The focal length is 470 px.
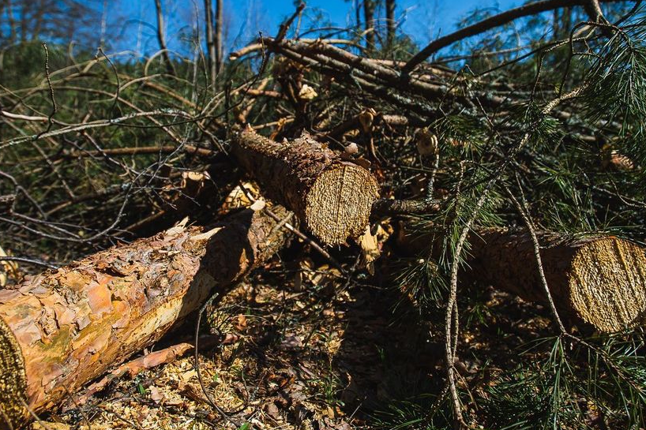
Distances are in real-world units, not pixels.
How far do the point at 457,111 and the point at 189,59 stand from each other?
8.69ft

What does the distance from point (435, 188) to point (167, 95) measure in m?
2.68

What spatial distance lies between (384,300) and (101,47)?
2.21 meters

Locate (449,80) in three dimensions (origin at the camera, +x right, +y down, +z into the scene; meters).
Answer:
(0.88, -0.94, 3.28)

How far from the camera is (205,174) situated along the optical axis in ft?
9.74

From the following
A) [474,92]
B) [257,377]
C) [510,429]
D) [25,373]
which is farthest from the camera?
[474,92]

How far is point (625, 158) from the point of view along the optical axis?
2666mm

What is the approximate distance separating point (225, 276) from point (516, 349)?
1.40 meters

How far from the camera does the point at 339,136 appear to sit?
10.1 ft

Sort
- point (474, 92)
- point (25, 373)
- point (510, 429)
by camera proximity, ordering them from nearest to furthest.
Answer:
point (25, 373), point (510, 429), point (474, 92)

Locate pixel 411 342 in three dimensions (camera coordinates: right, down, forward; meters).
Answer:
(0.44, 0.63, 2.41)

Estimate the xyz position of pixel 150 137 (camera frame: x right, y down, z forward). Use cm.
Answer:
(-148, -67, 395)

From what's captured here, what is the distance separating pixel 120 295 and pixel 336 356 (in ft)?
3.59

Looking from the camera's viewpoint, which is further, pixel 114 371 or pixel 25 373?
pixel 114 371

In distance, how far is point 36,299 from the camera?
1558 mm

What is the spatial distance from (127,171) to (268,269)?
1.17 m

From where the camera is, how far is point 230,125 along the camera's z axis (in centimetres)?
335

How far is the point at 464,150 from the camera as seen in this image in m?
2.21

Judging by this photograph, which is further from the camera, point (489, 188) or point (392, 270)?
point (392, 270)

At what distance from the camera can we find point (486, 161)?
99.0 inches

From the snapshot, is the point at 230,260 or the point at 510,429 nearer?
the point at 510,429

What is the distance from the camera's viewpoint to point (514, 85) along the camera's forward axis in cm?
342

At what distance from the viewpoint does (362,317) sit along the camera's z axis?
2.67 meters
